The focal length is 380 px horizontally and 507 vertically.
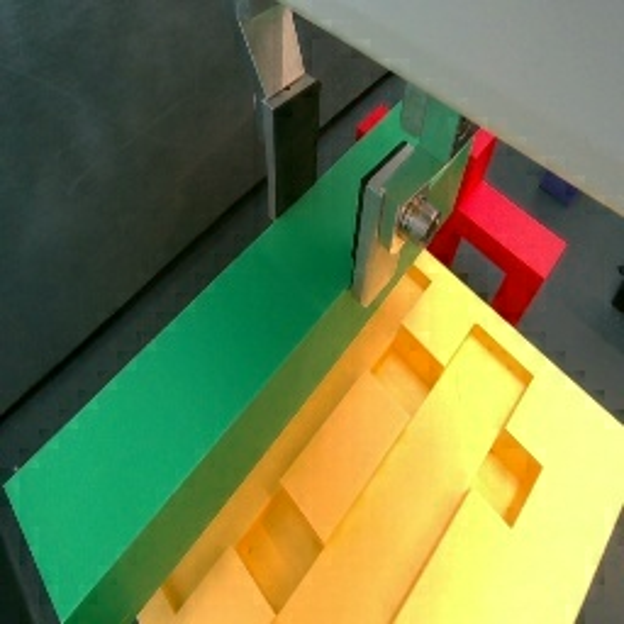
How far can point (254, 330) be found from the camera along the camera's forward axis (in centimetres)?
12.9

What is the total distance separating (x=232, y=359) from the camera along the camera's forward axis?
124 millimetres

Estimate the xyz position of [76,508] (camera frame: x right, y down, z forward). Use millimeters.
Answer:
(-61, 39, 101)

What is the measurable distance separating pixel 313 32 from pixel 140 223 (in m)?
0.215

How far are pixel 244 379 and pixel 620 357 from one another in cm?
30.3

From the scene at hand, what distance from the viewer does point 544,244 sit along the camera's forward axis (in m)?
0.244

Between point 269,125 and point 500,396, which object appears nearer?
point 269,125

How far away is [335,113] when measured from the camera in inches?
15.29

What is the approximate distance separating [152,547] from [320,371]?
7.5 centimetres

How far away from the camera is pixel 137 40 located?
0.291m

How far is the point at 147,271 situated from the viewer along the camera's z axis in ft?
1.013

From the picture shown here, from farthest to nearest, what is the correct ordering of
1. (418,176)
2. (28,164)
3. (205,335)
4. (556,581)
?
(28,164)
(556,581)
(205,335)
(418,176)

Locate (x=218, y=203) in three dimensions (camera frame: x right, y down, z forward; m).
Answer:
(-0.076, -0.073, 0.334)

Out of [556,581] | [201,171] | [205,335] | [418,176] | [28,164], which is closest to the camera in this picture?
[418,176]

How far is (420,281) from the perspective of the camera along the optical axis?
0.841 feet

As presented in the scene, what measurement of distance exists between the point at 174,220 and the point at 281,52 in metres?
0.218

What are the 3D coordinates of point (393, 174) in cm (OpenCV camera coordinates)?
(2.5, -3.0, 10.8)

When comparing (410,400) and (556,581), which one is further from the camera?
(410,400)

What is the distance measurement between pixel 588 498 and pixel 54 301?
348 millimetres

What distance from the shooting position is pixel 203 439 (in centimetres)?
11.2

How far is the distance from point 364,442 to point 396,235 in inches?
4.77

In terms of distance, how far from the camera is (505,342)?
0.230 metres

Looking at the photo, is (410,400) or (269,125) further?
(410,400)
